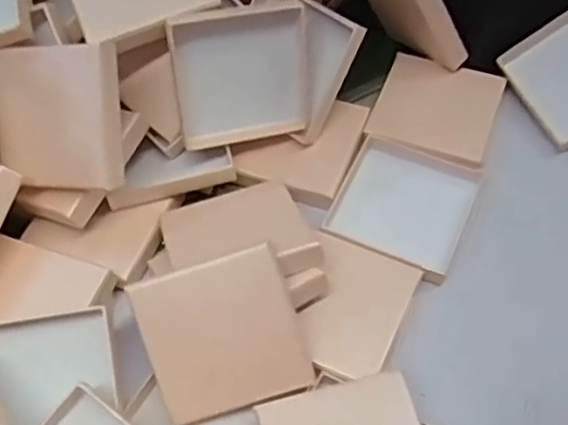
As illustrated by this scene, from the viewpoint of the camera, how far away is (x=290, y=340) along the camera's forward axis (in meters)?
0.350

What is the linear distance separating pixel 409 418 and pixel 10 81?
273 mm

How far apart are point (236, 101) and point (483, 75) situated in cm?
16.8

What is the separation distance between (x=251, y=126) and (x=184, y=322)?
0.133 metres

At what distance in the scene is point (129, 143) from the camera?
41.6cm

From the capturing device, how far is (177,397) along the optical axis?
13.52 inches

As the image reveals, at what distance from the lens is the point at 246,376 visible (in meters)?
0.350

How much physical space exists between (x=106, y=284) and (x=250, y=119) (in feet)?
0.420

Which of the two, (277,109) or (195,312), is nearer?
(195,312)

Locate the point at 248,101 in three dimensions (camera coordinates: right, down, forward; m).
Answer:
(-0.021, -0.066, 0.408)

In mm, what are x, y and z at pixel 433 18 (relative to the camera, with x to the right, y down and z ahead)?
(91, -119, 419)

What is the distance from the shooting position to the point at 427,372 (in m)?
0.359

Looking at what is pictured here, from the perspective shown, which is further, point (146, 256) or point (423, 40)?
point (423, 40)

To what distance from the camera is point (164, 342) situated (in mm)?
341

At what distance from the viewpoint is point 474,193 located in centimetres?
41.3

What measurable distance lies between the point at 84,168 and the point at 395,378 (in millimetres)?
195

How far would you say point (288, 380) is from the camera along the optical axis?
35.3 centimetres

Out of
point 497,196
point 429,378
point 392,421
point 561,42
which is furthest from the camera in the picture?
point 561,42

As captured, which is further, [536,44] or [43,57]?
[536,44]

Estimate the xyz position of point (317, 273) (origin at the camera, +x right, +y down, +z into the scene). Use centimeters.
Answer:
(1.7, 3.2, 35.1)

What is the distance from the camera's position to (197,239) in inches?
14.58

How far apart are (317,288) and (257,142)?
10.7 cm

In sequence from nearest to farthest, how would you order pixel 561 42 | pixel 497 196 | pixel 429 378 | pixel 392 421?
pixel 392 421 → pixel 429 378 → pixel 497 196 → pixel 561 42
